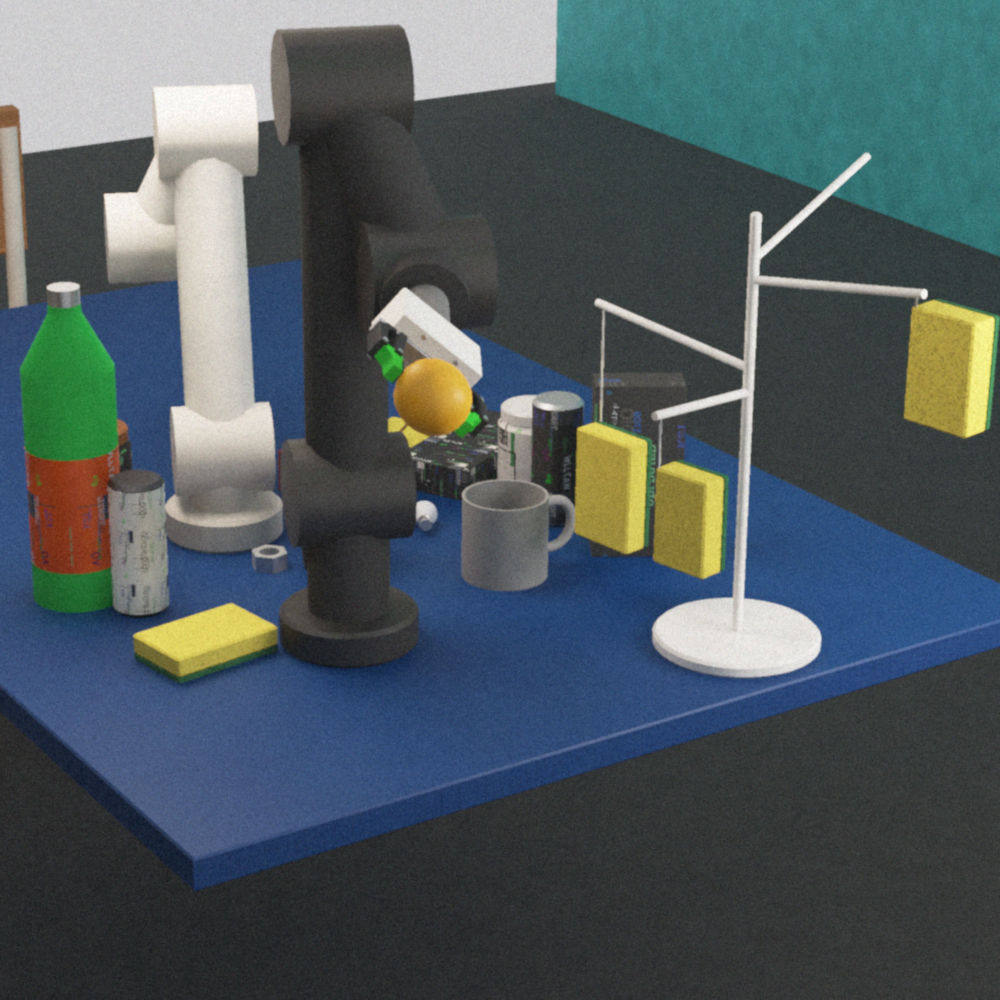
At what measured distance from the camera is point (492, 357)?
3.235 meters

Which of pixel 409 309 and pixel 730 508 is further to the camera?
pixel 730 508

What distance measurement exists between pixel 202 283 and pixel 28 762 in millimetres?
1355

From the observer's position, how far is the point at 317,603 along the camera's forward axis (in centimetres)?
240.4

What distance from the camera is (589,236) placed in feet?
21.009

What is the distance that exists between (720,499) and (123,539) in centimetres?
57.6

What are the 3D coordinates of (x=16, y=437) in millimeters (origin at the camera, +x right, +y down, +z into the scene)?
(-546, -71, 2951)

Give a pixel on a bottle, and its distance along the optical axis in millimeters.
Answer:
[69,456], 2441 millimeters

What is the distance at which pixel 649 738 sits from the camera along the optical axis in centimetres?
229.3

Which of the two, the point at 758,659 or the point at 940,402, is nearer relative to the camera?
the point at 940,402

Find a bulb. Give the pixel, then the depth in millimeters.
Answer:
(425, 515), 2686 millimeters

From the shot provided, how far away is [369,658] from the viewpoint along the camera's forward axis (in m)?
2.385

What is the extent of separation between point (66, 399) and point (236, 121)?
360 mm

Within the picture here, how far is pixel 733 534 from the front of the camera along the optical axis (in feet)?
8.859

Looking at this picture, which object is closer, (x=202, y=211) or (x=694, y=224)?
(x=202, y=211)

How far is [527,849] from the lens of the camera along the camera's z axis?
3.543m

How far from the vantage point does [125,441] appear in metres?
2.582

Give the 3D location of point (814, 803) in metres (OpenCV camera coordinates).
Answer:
(0.442, 0.427, 3.674)

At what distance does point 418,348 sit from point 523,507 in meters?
0.552
